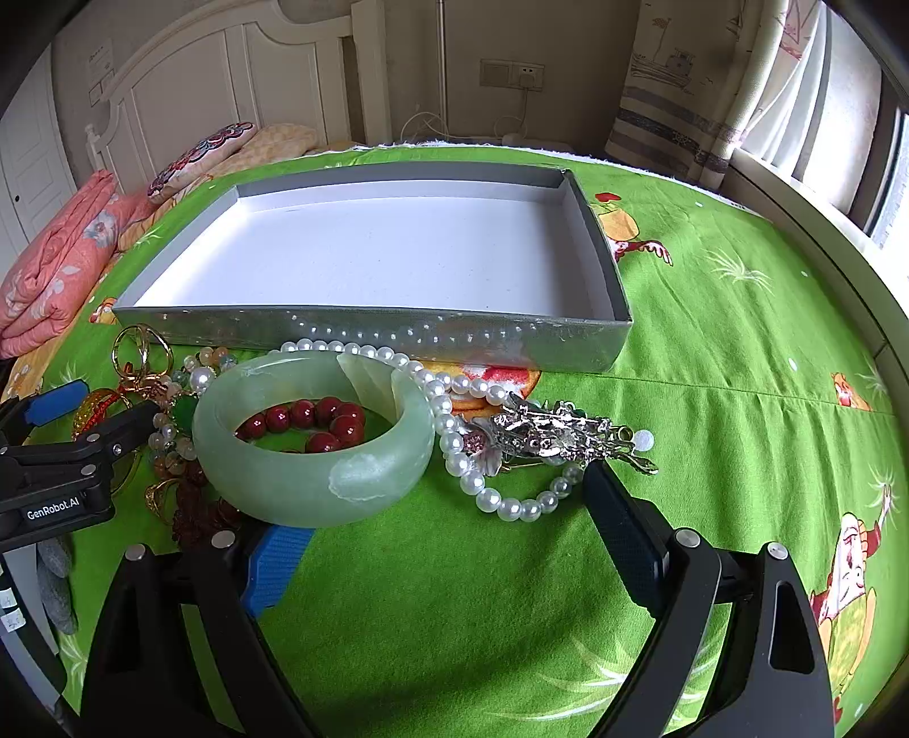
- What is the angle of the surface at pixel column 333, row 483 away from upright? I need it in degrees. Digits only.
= 51
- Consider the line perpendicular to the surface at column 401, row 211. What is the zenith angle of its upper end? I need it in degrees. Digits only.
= 1
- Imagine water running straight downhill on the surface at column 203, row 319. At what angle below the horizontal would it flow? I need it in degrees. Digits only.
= 89
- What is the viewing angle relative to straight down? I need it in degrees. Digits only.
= 38
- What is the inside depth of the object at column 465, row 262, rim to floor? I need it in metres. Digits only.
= 0.03
